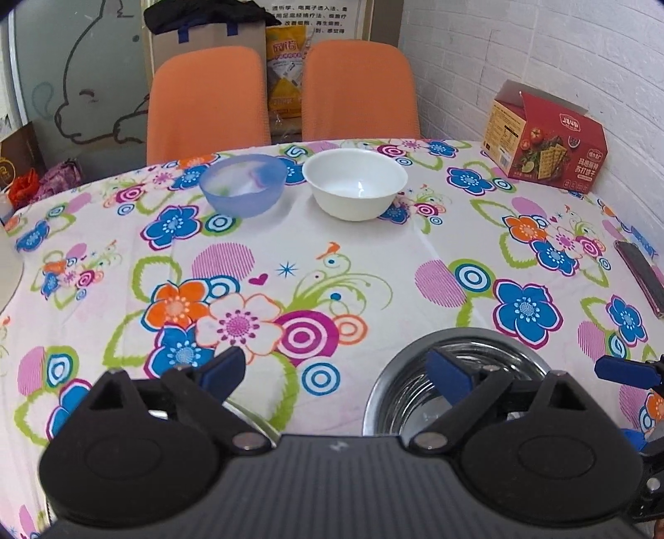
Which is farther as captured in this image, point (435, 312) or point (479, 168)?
point (479, 168)

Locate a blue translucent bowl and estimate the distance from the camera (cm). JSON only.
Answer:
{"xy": [243, 185], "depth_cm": 36.5}

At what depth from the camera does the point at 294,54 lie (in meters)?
0.968

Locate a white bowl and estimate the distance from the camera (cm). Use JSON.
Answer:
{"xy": [355, 183], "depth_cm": 37.1}

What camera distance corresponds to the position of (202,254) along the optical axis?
287 millimetres

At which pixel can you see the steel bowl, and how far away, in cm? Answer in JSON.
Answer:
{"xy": [399, 373], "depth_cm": 16.0}

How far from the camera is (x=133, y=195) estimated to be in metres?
0.357

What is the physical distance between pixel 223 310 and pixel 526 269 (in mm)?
315

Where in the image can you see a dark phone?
(641,276)

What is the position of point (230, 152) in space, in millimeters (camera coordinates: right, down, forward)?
(-178, -196, 442)

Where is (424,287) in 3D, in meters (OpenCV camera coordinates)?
(0.075, 0.010, 0.278)

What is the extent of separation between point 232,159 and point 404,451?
0.368m

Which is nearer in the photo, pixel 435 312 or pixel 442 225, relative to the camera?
pixel 435 312

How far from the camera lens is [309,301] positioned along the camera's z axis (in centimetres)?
25.9

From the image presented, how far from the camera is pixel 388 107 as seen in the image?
843 millimetres

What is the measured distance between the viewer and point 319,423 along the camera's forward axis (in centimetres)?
18.9

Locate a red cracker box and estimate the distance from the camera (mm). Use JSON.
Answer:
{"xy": [548, 141], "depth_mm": 399}

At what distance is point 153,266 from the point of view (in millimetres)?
271

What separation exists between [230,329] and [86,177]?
158.2cm

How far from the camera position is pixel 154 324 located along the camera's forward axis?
227mm

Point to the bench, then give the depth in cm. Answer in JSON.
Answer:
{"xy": [374, 257], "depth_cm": 29.9}

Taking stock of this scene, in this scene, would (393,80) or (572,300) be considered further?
(393,80)

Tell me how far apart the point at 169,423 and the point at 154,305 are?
222mm
